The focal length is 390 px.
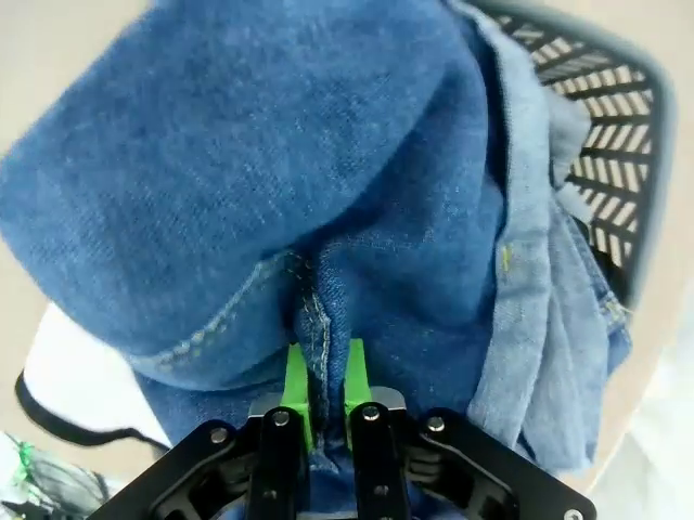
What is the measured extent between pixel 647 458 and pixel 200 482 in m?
1.643

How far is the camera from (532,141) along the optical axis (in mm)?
124

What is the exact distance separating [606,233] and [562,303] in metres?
0.068

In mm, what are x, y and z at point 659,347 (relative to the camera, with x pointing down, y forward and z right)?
(77, 292, 303)

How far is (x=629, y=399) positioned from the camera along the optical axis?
12.27 inches

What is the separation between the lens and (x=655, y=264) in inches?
10.52

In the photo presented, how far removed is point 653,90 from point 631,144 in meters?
0.030

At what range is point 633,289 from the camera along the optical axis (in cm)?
14.3

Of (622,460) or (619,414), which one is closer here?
(619,414)

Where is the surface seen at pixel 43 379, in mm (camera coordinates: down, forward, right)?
(52, 140, -142)

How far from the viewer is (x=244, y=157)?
0.108 metres

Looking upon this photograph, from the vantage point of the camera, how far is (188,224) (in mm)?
110

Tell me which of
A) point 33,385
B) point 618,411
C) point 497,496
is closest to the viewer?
point 497,496

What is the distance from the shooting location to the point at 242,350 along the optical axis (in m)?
0.129

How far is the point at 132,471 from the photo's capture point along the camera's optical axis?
36.1cm

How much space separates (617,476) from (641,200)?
5.369ft

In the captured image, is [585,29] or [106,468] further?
[106,468]

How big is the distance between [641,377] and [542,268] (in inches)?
11.93

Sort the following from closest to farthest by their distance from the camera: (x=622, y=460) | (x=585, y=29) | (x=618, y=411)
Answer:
1. (x=585, y=29)
2. (x=618, y=411)
3. (x=622, y=460)

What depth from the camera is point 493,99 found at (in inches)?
4.80

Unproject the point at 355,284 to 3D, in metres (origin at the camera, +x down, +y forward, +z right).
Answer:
(0.005, 0.127, 0.002)

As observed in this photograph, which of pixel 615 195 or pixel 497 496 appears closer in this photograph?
pixel 497 496

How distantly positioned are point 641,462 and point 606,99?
1.572m
